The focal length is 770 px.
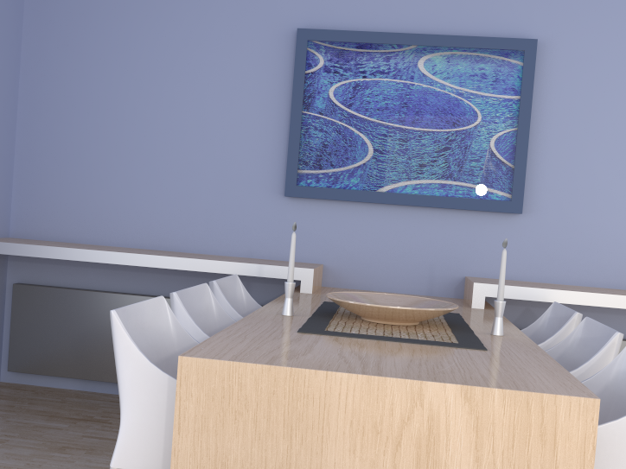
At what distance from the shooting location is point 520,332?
9.46 feet

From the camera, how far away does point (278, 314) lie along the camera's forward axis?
2.83 m

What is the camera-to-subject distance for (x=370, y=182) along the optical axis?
4.09 metres

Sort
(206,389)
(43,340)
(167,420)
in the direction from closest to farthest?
(206,389) < (167,420) < (43,340)

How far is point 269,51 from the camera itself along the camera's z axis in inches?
166

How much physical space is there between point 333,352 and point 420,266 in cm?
210

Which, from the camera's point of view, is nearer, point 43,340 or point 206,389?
point 206,389

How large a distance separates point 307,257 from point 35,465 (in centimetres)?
177

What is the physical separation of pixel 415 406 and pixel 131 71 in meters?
3.08

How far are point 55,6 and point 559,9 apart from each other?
109 inches

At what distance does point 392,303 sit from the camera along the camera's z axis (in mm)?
3061

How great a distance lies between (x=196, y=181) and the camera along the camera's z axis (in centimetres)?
427

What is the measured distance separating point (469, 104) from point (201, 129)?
145cm

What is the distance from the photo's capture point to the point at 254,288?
423 cm

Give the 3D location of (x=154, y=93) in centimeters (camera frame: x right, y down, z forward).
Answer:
(-89, -79, 428)

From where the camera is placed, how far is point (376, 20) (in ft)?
13.6

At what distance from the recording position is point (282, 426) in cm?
185

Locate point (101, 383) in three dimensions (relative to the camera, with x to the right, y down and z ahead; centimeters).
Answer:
(-121, 85, 434)

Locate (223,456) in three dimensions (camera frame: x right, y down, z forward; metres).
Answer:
(-0.22, 0.55, 1.87)

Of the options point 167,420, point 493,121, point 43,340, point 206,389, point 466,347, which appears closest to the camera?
point 206,389

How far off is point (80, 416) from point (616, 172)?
3.01 m

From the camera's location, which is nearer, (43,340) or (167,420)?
(167,420)

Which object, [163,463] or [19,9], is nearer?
[163,463]
